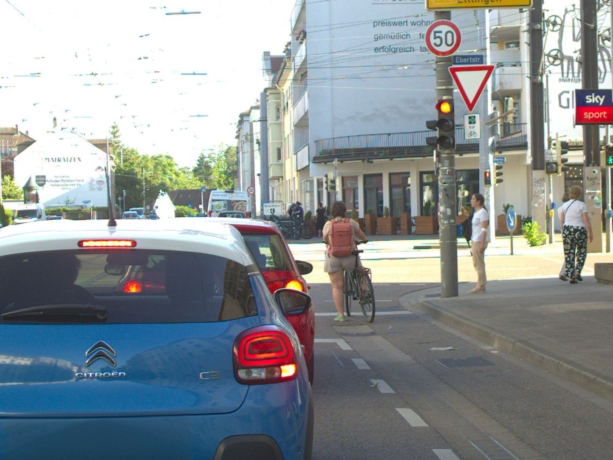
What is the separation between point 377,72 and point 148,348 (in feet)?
226

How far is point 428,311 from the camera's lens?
21427 mm

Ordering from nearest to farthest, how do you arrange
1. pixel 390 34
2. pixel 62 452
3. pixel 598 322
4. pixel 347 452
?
pixel 62 452 → pixel 347 452 → pixel 598 322 → pixel 390 34

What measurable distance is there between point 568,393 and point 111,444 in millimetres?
7067

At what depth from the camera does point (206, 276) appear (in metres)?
5.92

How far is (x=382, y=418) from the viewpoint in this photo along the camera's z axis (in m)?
10.8

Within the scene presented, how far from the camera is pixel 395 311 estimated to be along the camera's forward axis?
21920mm

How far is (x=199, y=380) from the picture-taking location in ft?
18.5

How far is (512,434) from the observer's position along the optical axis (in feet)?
33.0

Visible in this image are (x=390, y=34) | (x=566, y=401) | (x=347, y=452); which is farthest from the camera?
(x=390, y=34)

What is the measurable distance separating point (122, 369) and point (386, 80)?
69.0 m

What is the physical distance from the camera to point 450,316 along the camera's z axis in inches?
792

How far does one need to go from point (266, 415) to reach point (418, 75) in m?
69.2

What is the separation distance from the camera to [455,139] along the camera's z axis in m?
74.3

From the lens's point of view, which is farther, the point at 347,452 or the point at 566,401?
the point at 566,401

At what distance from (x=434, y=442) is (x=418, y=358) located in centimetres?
566

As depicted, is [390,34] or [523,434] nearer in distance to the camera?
[523,434]

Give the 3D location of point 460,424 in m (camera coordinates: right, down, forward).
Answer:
(1.13, 1.41, 10.70)

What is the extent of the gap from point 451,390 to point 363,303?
8.73 metres

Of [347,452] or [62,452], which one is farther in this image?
[347,452]

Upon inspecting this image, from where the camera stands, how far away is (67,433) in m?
5.56

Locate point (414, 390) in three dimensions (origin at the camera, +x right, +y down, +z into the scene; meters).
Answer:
(0.94, 1.38, 12.65)

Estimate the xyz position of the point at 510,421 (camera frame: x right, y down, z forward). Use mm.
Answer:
(1488, 1384, 10609)
